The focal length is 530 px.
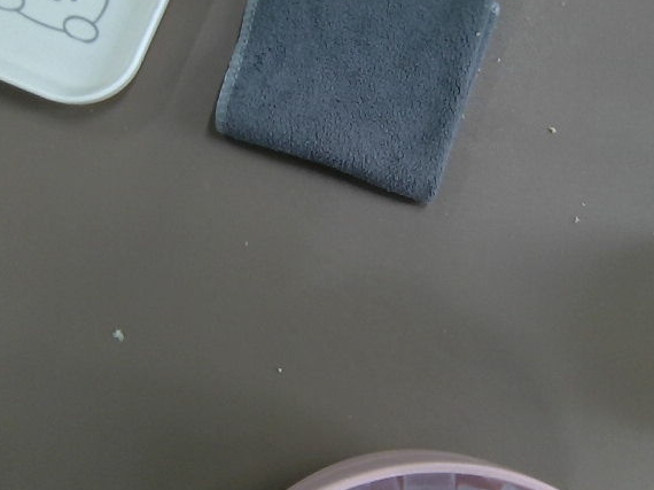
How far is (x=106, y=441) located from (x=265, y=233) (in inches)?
5.22

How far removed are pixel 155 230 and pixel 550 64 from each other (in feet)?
0.774

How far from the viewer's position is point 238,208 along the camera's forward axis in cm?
28.2

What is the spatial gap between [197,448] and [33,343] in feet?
0.323

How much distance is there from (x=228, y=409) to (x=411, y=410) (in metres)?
0.096

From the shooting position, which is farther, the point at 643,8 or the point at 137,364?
the point at 643,8

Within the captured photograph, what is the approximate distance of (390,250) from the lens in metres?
0.286

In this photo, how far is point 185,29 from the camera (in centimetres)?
28.5

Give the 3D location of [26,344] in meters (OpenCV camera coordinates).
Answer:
(-0.152, 0.051, 0.273)

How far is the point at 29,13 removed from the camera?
0.279m

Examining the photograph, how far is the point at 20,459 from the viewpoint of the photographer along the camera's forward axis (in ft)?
0.887

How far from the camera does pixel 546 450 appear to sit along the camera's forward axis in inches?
11.24

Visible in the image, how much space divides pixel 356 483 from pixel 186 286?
141mm

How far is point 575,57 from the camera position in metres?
0.297

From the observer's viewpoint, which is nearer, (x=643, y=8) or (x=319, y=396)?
(x=319, y=396)

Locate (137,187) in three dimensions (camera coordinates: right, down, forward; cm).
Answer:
(-9.9, -3.0, 28.0)

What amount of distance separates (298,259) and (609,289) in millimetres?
174

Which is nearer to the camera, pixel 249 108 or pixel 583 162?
pixel 249 108

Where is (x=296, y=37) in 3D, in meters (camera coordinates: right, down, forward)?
(-0.016, -0.109, 0.278)

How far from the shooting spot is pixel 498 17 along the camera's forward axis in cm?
29.5

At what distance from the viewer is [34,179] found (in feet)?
0.908
